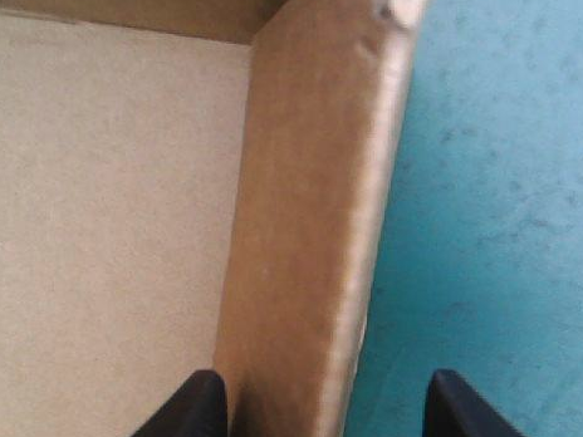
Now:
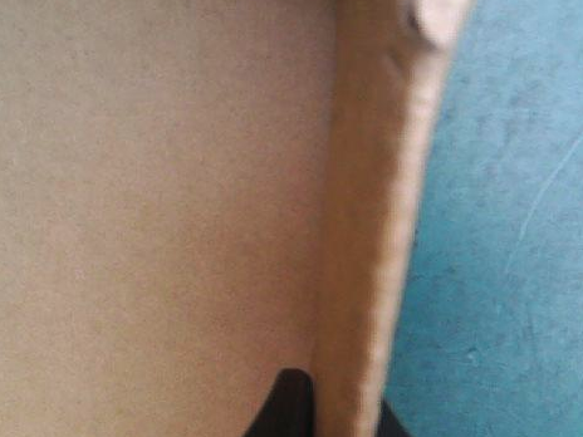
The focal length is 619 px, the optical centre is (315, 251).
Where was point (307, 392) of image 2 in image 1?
on the gripper
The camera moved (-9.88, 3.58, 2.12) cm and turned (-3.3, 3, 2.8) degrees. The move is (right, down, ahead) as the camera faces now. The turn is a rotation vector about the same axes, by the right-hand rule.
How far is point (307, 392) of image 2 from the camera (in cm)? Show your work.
Same point in image 1: it moves with the camera, so can't triangulate
Estimated depth ≈ 10.7 cm
